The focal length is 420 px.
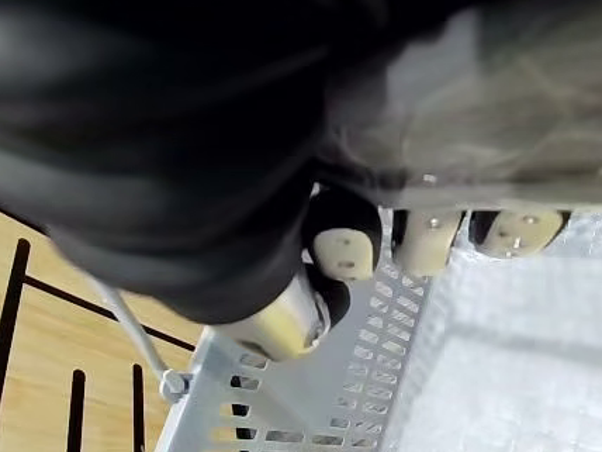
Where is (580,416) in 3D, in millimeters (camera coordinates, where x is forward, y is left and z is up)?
(246, -181, -122)

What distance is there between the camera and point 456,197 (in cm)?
7.6

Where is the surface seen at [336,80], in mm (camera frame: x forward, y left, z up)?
(67, -6, 21)

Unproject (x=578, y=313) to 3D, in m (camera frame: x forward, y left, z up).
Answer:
(0.266, -0.188, -0.058)

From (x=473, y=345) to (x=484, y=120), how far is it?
281 millimetres

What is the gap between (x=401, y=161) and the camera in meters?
0.075

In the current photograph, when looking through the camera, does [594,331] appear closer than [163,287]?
No

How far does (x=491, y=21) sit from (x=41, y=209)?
0.065 metres

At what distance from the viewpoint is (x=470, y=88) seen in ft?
0.196

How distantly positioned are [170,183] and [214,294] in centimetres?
2.3

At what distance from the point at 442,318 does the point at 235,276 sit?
285 mm

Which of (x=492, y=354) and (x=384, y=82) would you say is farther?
(x=492, y=354)

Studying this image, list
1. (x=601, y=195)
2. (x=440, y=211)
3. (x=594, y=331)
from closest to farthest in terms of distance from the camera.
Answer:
(x=601, y=195) < (x=440, y=211) < (x=594, y=331)

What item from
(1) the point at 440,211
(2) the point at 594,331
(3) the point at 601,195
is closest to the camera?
(3) the point at 601,195

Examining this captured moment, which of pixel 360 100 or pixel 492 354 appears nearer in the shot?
pixel 360 100

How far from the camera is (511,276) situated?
11.69 inches

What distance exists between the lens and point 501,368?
28.5cm

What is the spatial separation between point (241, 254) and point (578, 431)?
284mm

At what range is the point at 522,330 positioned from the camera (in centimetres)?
28.6

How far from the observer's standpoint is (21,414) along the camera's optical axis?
54.5cm

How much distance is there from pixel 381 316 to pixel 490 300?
8.5cm

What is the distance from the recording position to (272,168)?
62 millimetres

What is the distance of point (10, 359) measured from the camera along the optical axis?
59.1 centimetres
